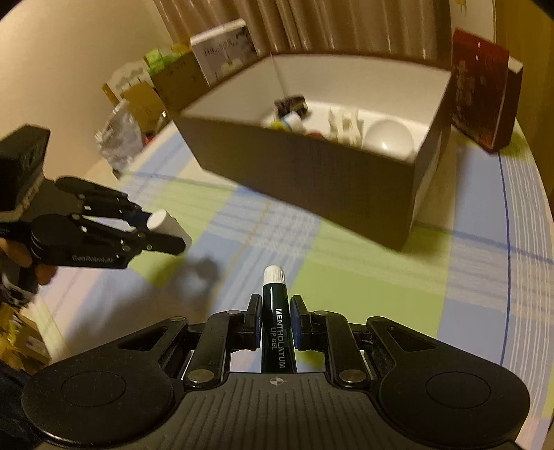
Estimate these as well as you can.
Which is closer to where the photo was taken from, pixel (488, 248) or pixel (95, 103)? pixel (488, 248)
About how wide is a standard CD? A standard CD is about 12 centimetres across.
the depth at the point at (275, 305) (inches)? ~5.2 inches
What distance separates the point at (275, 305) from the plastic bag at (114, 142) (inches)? ~50.6 inches
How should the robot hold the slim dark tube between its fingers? Gently but firmly, without squeezing hard.
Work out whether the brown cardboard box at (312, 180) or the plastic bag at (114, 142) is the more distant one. the plastic bag
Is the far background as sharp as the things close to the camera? No, the far background looks blurrier than the things close up.
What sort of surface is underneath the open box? It's a pale, bluish-grey tabletop that looks smooth.
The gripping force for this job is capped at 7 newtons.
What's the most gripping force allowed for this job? The gripping force can't go above 7 newtons.
